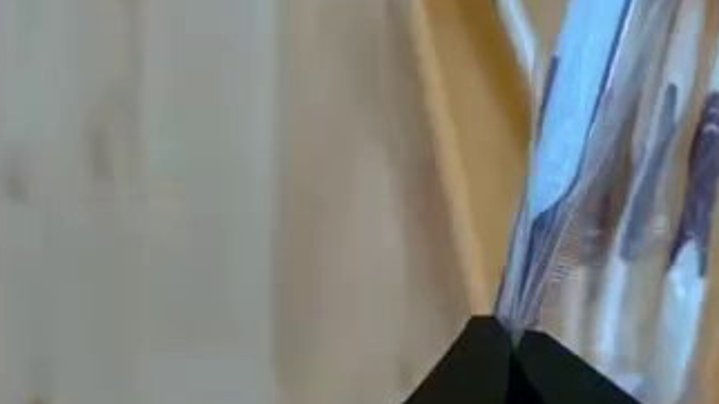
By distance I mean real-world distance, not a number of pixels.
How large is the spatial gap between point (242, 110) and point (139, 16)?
0.044 metres

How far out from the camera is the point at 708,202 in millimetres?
226

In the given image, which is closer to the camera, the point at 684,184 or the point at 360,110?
the point at 684,184

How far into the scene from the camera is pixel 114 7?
0.245m

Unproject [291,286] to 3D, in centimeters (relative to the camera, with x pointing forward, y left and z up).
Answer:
(25.0, 2.2, -2.9)

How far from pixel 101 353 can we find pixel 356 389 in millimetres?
84

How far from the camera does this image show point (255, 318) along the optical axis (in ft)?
0.815

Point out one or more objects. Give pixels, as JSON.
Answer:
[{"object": "clear-wrapped toothbrush", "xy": [601, 32]}]

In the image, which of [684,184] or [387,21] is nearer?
[684,184]

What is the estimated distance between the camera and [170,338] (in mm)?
245

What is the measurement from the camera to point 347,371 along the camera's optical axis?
25.1 cm

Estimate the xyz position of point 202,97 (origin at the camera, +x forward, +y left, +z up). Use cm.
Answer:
(24.8, 5.1, 3.5)

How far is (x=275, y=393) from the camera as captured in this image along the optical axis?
0.249 m

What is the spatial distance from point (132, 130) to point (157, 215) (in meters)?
0.029

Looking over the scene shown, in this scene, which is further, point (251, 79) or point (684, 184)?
point (251, 79)

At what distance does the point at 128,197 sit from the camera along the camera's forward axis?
0.803 feet

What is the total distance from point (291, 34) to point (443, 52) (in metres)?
0.052

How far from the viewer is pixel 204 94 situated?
248mm
